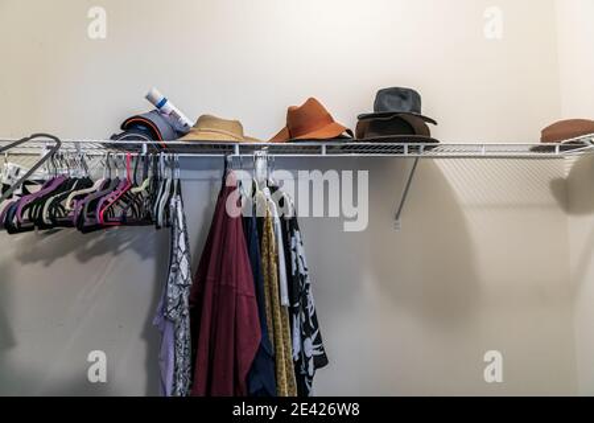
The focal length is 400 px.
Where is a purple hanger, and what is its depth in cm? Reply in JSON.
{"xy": [38, 194], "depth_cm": 141.8}
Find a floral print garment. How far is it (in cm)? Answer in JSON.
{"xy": [176, 308], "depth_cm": 145.4}
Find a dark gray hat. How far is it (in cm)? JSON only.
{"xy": [396, 105], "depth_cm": 169.5}
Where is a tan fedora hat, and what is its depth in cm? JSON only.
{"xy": [309, 124], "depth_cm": 163.0}
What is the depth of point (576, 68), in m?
1.816
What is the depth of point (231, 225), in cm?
148.3
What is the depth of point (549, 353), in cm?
186.8
